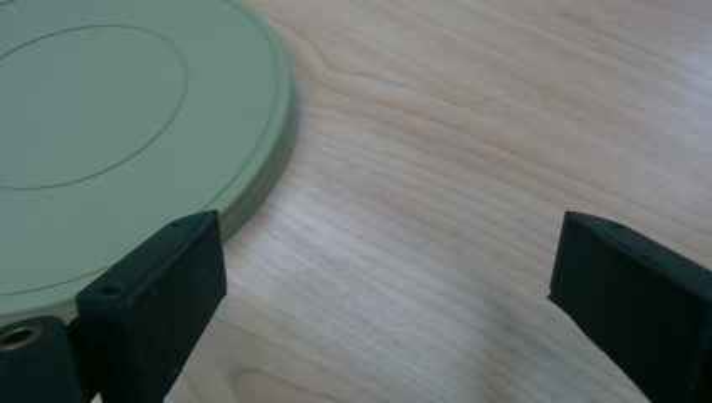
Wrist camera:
which one closer to camera, the plate at [126, 126] or pixel [674, 62]?
The plate at [126, 126]
What's the depth of pixel [623, 282] in this frame, in cm?
7.0 centimeters
does pixel [413, 356] sit closer to the lens than pixel [366, 175] does
Yes
